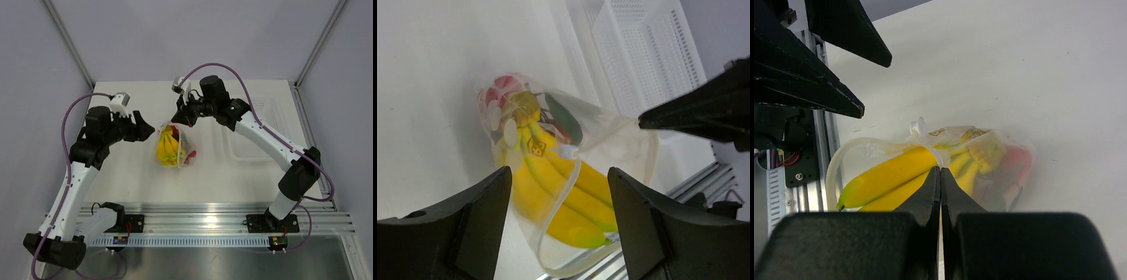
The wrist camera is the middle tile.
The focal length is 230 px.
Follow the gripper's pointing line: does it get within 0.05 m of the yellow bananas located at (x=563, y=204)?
No
